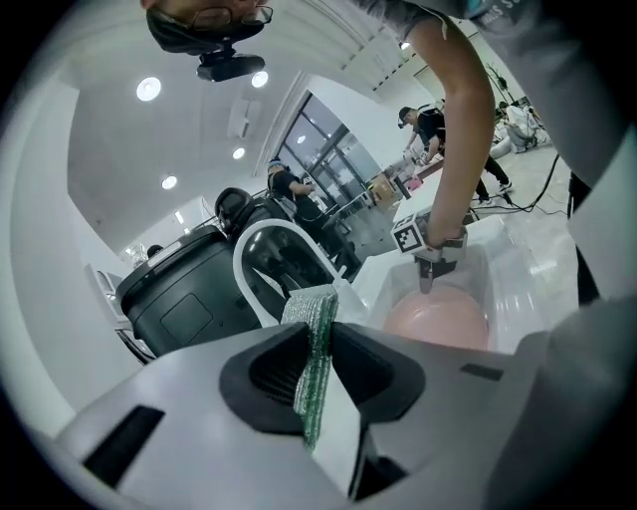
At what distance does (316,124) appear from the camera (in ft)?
13.273

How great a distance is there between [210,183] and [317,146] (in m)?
4.033

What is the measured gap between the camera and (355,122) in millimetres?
3243

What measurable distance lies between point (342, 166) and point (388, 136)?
180.0 centimetres

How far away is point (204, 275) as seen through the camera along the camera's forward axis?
0.468 m

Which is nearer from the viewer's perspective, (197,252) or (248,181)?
(197,252)

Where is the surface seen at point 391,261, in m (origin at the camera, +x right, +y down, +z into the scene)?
(0.257, 0.039, 0.486)

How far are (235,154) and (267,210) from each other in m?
5.525

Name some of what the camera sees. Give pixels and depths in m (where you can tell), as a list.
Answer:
- plate [439,320]
- scrubber [313,320]: 0.100 m

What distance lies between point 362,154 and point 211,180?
522.2 cm

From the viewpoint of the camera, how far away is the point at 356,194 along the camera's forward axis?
492.4cm

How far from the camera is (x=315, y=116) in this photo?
12.682ft

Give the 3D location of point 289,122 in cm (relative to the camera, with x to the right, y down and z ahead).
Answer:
(-95.0, -434.4, 411.4)

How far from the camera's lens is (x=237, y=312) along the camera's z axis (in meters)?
0.493

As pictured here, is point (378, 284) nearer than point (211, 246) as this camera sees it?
Yes

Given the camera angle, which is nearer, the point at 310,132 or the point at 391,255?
the point at 391,255

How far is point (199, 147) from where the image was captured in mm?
3108

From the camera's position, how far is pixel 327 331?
98 mm
